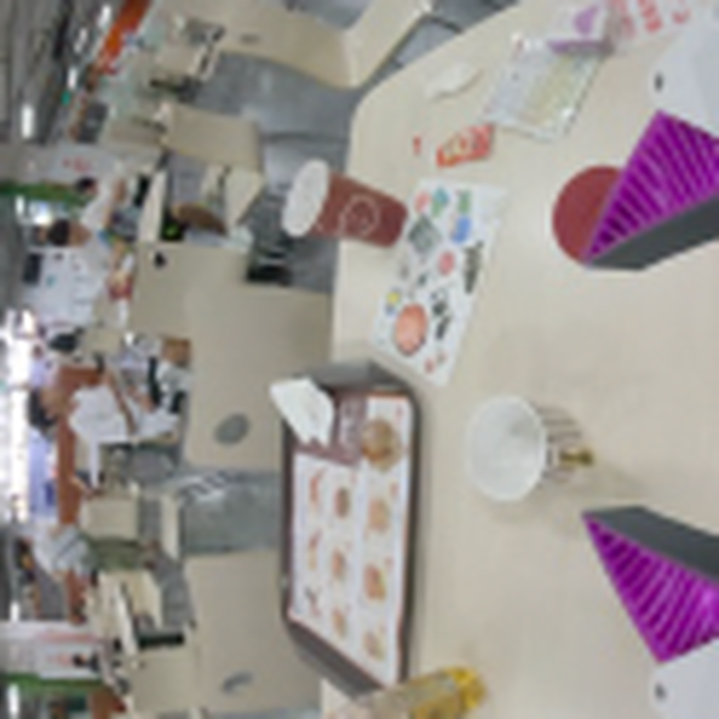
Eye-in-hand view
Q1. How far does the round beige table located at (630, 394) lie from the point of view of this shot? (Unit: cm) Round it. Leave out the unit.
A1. 34

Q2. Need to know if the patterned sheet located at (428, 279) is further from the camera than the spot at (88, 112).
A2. No

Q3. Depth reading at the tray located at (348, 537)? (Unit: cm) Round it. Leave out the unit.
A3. 61

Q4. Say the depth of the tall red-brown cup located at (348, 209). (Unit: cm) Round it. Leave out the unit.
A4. 53

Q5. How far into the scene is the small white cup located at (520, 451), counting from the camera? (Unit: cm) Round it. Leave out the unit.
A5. 40

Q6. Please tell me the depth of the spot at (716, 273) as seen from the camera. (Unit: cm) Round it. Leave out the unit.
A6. 28

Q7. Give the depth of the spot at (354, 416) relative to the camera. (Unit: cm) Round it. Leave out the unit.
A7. 62

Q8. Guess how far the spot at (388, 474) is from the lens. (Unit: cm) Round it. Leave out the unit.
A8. 56

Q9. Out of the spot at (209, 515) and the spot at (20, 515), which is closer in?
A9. spot at (209, 515)

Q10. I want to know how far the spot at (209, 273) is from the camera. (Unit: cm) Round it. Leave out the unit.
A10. 179

